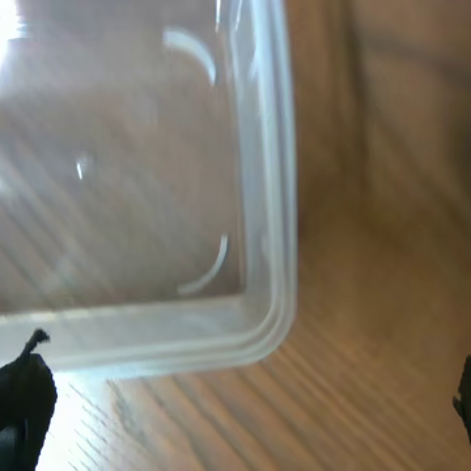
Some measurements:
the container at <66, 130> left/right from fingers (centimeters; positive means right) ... -10.6
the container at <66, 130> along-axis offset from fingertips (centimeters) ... 16.8
